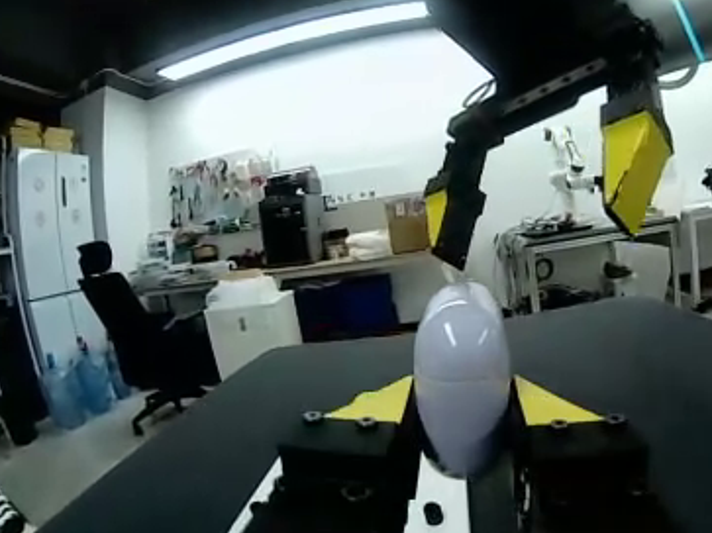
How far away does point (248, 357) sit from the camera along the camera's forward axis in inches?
87.41

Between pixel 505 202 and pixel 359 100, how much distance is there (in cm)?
137.4

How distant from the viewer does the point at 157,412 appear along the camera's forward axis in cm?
238.9

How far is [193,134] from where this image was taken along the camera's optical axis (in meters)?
3.49

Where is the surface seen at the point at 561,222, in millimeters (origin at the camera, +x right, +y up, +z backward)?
(1192, 249, -2190)

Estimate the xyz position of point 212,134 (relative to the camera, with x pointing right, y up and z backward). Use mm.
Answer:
(-1335, 1114, -3431)

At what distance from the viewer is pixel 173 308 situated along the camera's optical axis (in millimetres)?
3580

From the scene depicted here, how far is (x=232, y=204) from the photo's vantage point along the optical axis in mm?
3371

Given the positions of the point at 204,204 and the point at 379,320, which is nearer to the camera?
the point at 379,320

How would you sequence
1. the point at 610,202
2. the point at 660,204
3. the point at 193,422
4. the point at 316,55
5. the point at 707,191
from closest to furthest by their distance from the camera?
1. the point at 610,202
2. the point at 193,422
3. the point at 660,204
4. the point at 707,191
5. the point at 316,55

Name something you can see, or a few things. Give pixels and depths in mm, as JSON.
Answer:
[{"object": "case", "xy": [461, 363], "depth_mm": 88}]

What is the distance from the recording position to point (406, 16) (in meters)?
2.56

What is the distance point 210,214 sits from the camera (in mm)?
3457

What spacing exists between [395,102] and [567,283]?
6.256 feet

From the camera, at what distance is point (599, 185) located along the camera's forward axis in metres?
2.18

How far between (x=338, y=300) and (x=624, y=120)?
8.924 feet

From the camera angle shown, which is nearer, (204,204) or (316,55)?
(316,55)

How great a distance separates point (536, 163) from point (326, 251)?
1637 mm
